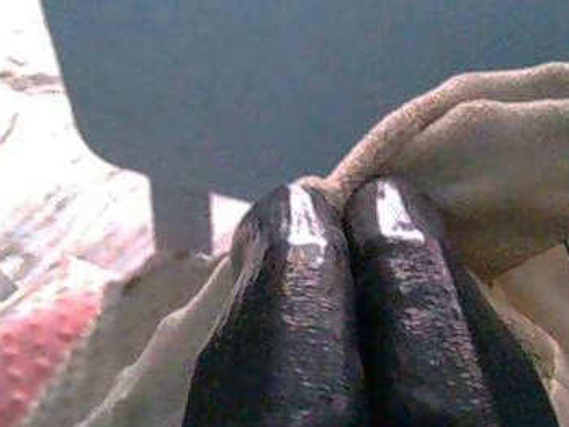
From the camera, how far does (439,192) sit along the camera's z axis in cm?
10.9

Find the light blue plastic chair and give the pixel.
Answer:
(321, 36)

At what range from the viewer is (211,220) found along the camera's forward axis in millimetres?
495

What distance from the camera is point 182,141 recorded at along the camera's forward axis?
428mm

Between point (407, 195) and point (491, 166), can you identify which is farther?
point (491, 166)

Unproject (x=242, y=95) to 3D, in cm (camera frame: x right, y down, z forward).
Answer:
(-2.4, -6.9, 38.4)

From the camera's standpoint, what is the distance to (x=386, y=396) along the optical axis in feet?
0.204

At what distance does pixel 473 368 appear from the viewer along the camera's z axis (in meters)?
0.061

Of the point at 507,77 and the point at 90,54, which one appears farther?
the point at 90,54

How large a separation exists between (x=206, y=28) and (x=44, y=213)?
2.492 feet

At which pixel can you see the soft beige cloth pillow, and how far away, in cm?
(548, 152), 11.6 cm

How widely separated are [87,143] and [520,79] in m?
0.382

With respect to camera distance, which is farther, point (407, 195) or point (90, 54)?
point (90, 54)

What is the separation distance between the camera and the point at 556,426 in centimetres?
6.2

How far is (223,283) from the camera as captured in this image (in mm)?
111

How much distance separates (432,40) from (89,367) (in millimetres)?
294

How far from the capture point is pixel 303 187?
9.2cm

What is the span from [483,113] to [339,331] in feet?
0.207

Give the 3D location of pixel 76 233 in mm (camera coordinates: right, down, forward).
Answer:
(-315, 29, 1013)
